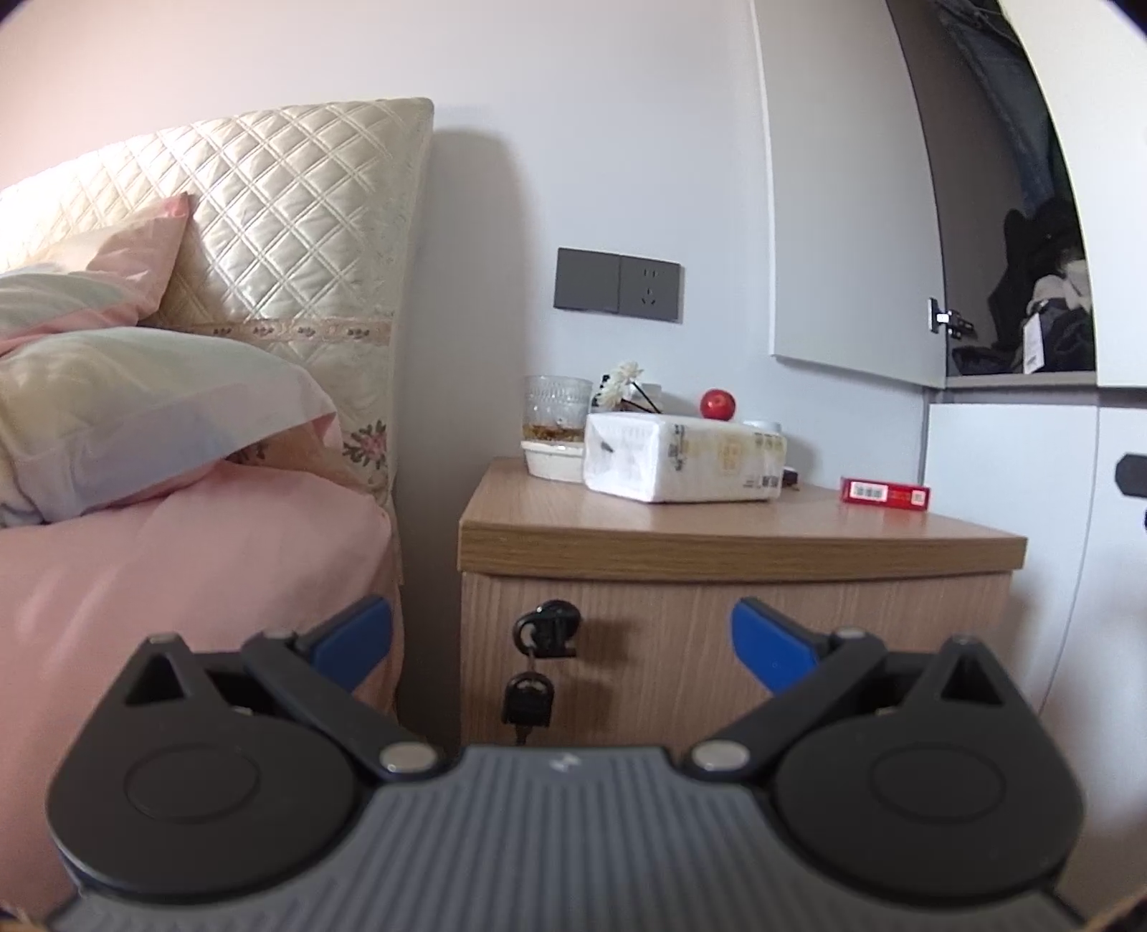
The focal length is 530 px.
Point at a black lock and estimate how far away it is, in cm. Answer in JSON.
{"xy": [555, 619], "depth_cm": 23.7}
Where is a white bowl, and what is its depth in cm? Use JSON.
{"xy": [547, 461], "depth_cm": 44.0}
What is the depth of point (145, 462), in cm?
24.0
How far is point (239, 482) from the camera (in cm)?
33.3
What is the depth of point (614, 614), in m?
0.257
